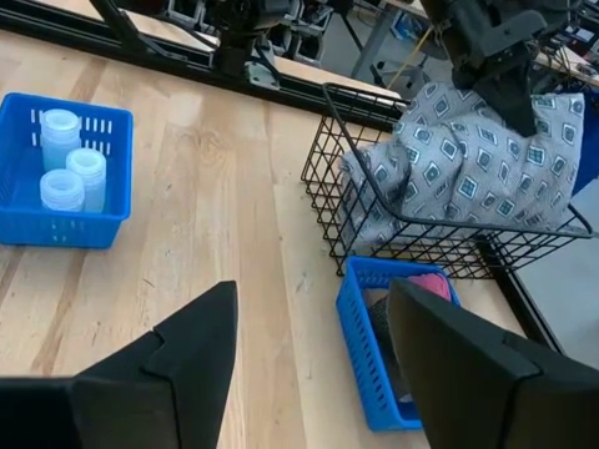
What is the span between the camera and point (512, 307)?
0.515m

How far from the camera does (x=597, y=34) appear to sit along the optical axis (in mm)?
4457

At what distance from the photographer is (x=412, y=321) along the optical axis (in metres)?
0.091

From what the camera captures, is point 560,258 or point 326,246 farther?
point 560,258

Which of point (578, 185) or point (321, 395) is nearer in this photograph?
point (321, 395)

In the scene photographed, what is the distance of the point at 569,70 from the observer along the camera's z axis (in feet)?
7.661

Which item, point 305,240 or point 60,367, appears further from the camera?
point 305,240

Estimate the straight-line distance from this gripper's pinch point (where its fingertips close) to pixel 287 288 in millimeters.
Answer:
297

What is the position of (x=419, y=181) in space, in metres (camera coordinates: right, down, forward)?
(0.109, -0.040, 0.377)

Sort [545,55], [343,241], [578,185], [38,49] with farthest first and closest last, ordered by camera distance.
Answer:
[578,185] → [545,55] → [38,49] → [343,241]

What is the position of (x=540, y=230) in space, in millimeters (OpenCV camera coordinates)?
(245, 6, 425)

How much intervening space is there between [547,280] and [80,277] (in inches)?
92.33

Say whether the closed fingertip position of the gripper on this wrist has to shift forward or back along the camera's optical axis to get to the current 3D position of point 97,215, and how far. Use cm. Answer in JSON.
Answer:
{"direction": "forward", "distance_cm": 19.6}

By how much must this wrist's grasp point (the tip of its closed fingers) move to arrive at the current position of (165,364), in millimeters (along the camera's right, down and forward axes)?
(-24, 3, -49)

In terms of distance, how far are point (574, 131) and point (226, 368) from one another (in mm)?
437

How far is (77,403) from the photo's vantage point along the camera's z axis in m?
0.034

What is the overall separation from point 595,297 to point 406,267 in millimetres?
2332

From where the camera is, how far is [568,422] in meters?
0.051

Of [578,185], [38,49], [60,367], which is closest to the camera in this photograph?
[60,367]

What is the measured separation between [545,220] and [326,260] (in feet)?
0.747

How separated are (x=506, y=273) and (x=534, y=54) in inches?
11.18

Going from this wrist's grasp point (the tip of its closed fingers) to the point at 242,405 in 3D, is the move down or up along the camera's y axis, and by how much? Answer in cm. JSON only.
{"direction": "down", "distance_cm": 12.2}

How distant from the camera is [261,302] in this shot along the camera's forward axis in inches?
14.95

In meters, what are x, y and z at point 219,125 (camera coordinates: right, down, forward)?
(-0.113, -0.138, 0.553)

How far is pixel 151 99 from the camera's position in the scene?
534 millimetres

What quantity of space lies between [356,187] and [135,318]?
24.4cm

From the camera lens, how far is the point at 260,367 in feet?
1.100
